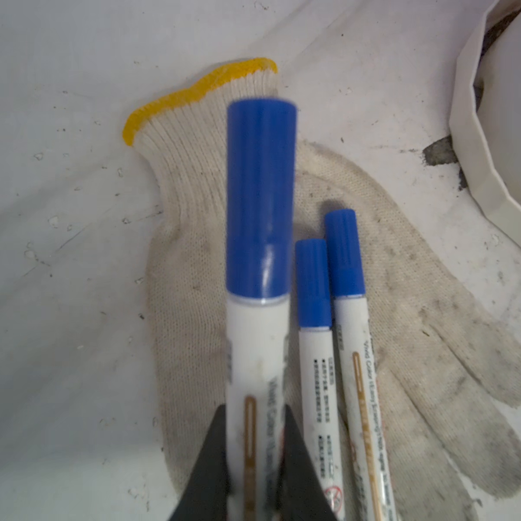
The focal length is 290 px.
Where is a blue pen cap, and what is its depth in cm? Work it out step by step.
Pixel: (311, 250)
Edges: (310, 239), (315, 326)
Apparent span = √((315 - 310)² + (326 - 239)²) = 87 px
True span ≈ 3.4 cm
Distance = focal length · true span / apparent span = 290 · 3.4 / 87 = 11.3 cm
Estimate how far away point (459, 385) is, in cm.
13.0
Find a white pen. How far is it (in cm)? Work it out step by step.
Pixel: (374, 492)
Edges: (341, 368), (375, 364)
Apparent span = √((375 - 341)² + (368 - 364)²) = 34 px
True span ≈ 1.3 cm
Distance = focal length · true span / apparent span = 290 · 1.3 / 34 = 11.1 cm
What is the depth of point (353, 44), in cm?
15.7
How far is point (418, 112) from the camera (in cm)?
15.4
